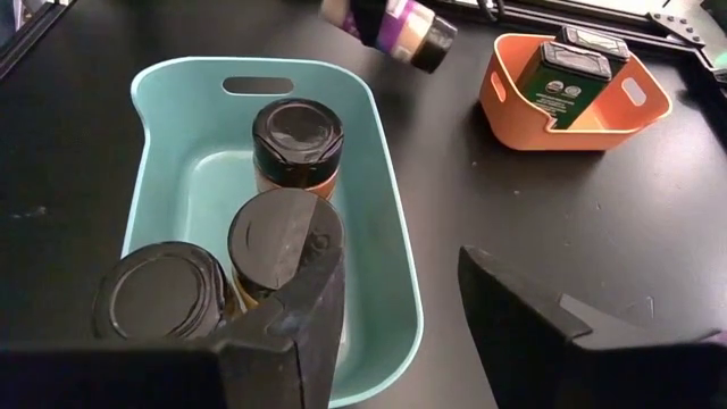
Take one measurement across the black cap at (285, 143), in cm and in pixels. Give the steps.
True size ≈ 4.1 cm
Edges: (253, 143), (342, 143)
Size in pixels = 342 − 253 = 89 px
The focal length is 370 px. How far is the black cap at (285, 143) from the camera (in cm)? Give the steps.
Depth = focal length × true size ÷ size in pixels = 370 × 4.1 ÷ 89 = 17.0 cm
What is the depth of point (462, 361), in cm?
23.8
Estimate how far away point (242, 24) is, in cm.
38.2
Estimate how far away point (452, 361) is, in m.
0.237
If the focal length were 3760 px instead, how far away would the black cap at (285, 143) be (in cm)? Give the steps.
Depth = focal length × true size ÷ size in pixels = 3760 × 4.1 ÷ 89 = 173.2 cm
